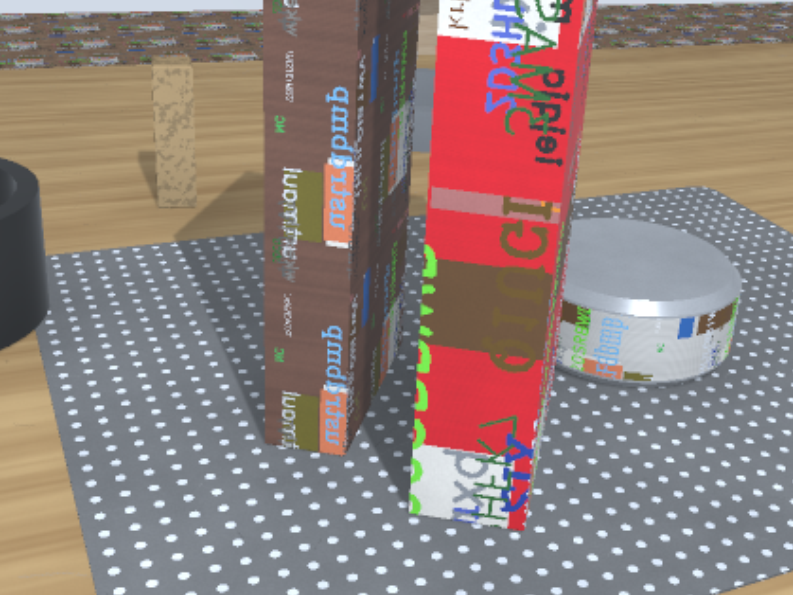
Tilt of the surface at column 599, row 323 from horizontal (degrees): 90
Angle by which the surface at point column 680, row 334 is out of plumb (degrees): 0
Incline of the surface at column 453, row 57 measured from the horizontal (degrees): 90
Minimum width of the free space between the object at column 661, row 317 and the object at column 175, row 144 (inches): 6.9
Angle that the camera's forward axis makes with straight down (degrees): 64
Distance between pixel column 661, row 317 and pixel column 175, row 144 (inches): 9.9
